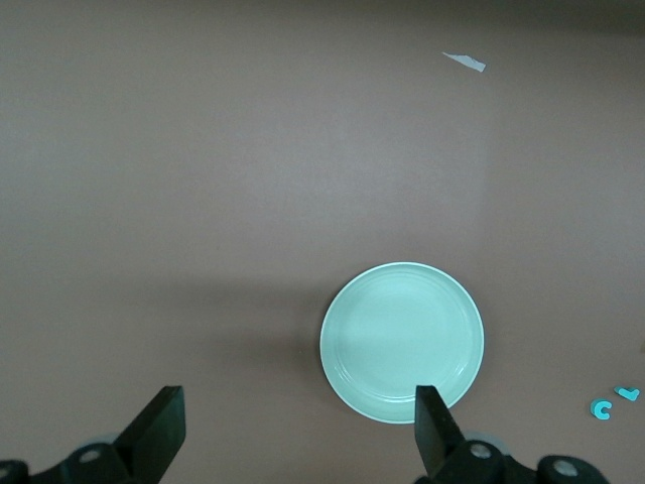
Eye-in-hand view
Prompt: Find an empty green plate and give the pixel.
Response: (402, 342)

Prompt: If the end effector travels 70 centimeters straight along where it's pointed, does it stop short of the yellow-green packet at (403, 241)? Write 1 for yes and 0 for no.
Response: I'd need a view that shows the yellow-green packet, and this one doesn't.

